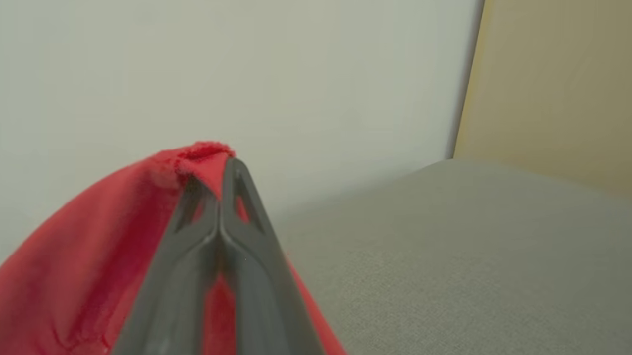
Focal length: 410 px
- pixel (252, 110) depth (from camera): 61 centimeters
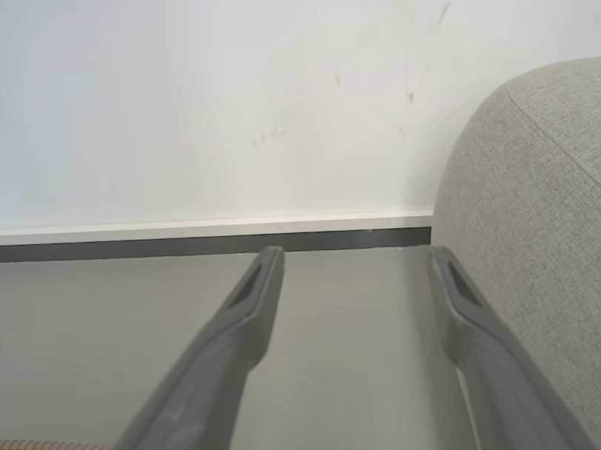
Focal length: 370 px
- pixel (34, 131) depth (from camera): 52 centimeters
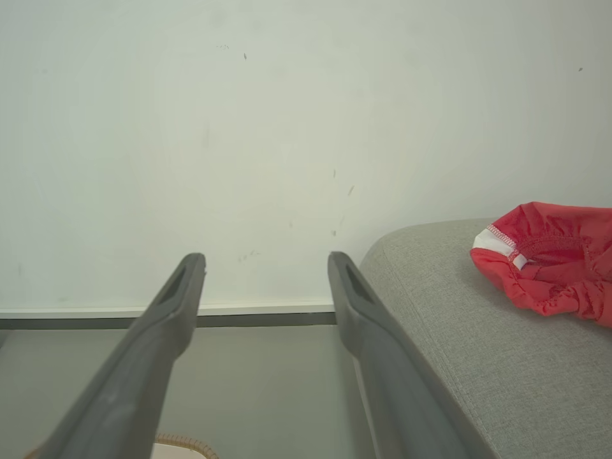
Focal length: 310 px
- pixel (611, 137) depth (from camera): 57 centimeters
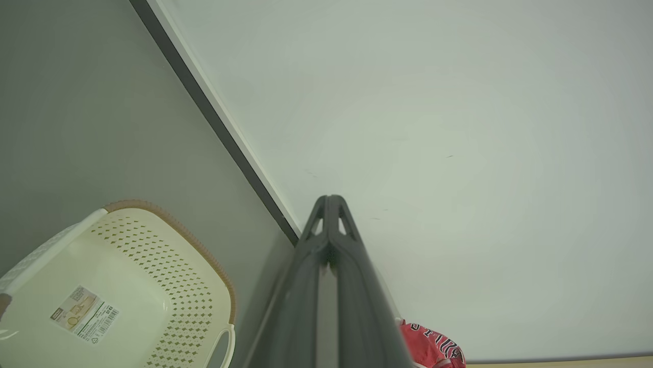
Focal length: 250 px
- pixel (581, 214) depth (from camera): 65 centimeters
